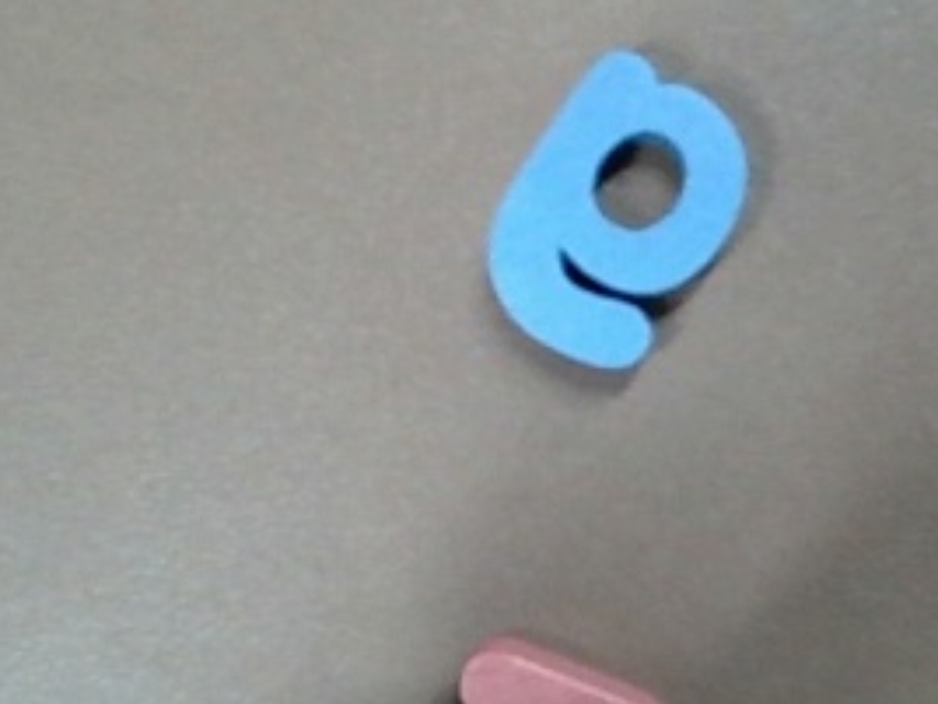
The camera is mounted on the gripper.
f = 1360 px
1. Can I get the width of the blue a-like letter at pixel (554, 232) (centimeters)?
Around 2.3 cm across.
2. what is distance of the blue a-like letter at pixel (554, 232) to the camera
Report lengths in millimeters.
Roughly 152 mm from the viewpoint.
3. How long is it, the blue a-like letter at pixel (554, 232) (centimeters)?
Roughly 3.3 cm.
